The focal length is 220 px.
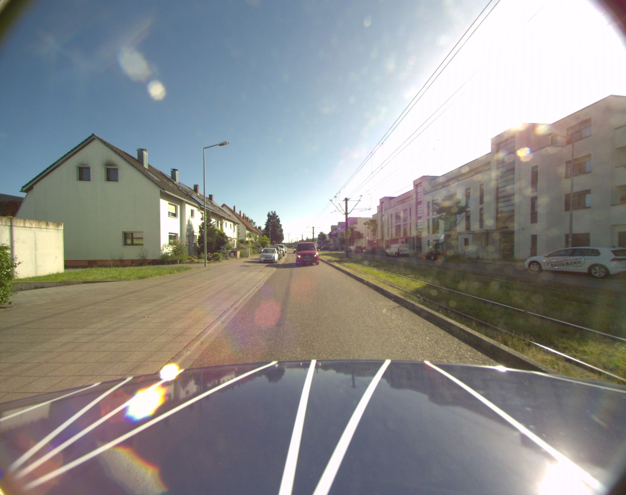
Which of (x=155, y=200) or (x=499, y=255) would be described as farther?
(x=499, y=255)

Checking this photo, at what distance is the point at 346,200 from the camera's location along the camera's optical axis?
2620cm

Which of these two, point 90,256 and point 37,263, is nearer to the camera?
point 37,263

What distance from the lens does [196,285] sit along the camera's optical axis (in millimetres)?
9162

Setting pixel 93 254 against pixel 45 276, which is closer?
pixel 45 276

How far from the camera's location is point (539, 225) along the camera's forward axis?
19.6 m

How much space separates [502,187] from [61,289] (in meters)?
34.3

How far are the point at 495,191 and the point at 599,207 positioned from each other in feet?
26.0

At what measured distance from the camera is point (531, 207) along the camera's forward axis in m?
20.3

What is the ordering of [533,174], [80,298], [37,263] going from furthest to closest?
[533,174] > [37,263] > [80,298]

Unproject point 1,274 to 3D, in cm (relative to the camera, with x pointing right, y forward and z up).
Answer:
(-723, 508, -56)

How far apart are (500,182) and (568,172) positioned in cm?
494

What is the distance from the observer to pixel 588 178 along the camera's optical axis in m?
17.4

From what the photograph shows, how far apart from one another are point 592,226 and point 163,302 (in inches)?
1123

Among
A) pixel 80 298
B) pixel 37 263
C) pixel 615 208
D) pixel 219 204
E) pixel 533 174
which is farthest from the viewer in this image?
pixel 219 204

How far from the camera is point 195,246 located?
24.7 meters

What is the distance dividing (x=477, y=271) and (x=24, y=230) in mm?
22814

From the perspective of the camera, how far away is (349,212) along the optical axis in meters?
26.9

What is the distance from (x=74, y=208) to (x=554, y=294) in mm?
29920

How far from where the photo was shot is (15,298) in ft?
17.4

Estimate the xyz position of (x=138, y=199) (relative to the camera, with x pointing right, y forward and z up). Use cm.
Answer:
(-1488, 1868, 425)

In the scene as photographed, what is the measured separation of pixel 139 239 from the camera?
21261 mm

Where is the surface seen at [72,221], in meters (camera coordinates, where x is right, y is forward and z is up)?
(-20.08, 18.24, 2.35)
